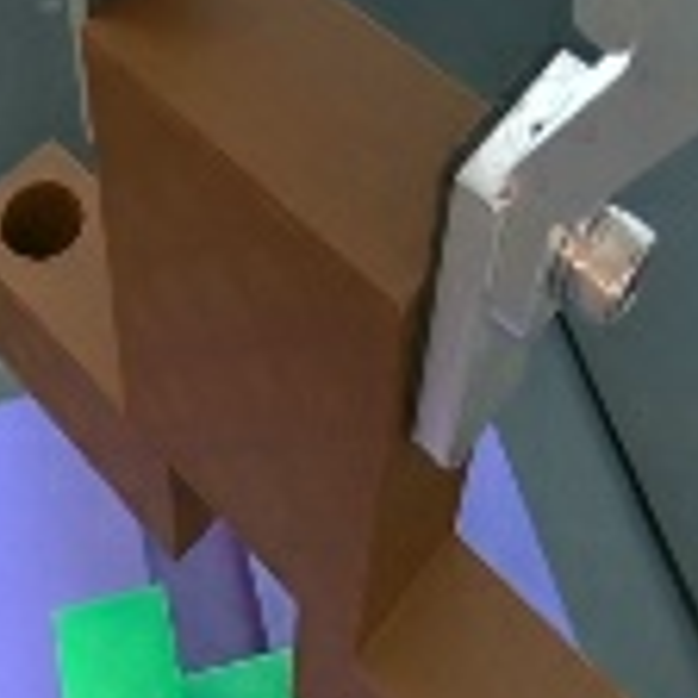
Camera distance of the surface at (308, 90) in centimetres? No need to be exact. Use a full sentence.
Seen from the camera, the surface at (308, 90) lies at a depth of 14 centimetres.
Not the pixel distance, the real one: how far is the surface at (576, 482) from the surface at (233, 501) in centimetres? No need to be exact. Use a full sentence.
The 3D distance between the surface at (576, 482) and the surface at (233, 501) comes to 27 centimetres.
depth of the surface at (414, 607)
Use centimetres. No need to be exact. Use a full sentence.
The distance from the camera to the surface at (414, 607) is 18 centimetres.
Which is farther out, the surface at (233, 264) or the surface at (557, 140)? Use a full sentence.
Seen from the camera, of the surface at (233, 264) and the surface at (557, 140) the further one is the surface at (233, 264).
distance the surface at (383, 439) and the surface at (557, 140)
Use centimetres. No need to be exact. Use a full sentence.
Taking depth into account, the surface at (383, 439) and the surface at (557, 140) are 4 centimetres apart.
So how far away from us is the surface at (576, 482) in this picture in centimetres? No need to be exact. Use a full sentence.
The camera is separated from the surface at (576, 482) by 42 centimetres.
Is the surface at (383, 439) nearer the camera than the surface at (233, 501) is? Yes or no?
yes
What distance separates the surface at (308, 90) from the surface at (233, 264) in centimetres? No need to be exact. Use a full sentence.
The vector from the surface at (308, 90) to the surface at (233, 264) has a length of 2 centimetres.
